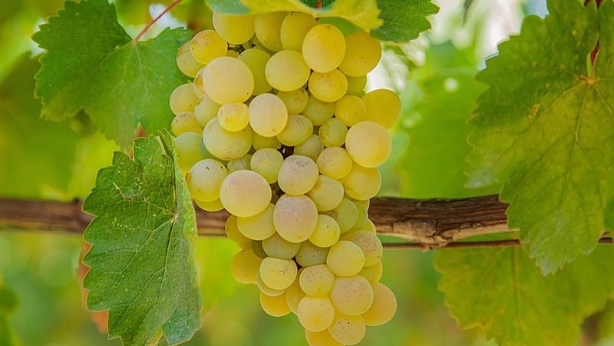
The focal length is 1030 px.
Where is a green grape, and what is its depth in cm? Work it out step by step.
Location: (245, 193)
Edge pixels: (219, 191), (272, 195)
Apparent size = √((272 - 219)² + (195 - 191)²) = 53 px
Real size ≈ 1.8 cm
Depth = focal length × real size / apparent size = 1030 × 1.8 / 53 = 35.0 cm
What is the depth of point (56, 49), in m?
0.429
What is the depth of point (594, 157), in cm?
42.9
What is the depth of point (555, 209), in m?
0.430
